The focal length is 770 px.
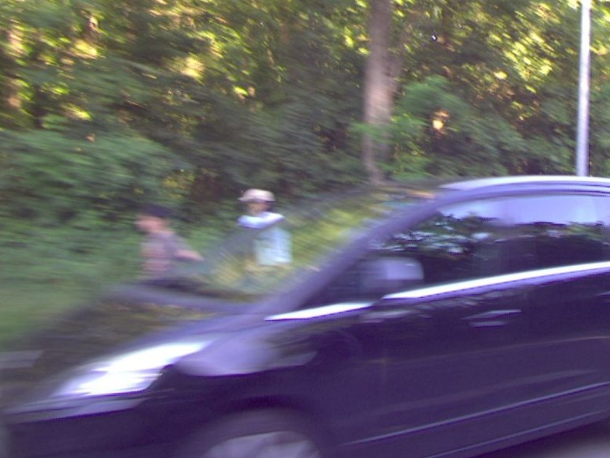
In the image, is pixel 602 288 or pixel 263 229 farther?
pixel 263 229

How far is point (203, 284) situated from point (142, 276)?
984mm

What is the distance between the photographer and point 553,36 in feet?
44.6

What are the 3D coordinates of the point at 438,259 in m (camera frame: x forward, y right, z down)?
(4.81, 0.85, 0.19)

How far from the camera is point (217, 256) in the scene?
440 centimetres

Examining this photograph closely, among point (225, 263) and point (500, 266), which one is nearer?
point (500, 266)

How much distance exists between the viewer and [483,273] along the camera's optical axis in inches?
161

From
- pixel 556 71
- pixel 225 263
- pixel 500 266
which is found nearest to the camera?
pixel 500 266

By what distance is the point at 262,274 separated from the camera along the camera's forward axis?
13.1ft

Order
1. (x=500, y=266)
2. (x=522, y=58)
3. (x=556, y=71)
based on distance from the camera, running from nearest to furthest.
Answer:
(x=500, y=266) → (x=522, y=58) → (x=556, y=71)

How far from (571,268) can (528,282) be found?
0.40 m

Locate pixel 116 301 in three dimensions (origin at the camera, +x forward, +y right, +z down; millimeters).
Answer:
(3800, -852, 321)

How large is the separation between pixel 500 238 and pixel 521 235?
5.0 inches

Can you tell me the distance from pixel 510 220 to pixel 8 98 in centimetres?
3468

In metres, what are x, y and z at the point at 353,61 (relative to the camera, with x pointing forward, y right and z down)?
(14.29, 0.94, -3.00)

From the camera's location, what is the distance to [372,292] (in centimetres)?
518

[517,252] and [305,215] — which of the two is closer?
[517,252]

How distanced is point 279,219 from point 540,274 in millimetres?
1505

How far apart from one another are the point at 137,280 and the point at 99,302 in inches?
23.2

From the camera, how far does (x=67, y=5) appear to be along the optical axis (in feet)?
36.3

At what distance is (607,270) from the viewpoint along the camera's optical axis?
4.40 metres

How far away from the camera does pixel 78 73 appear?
1171cm

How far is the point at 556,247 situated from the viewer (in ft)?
13.6
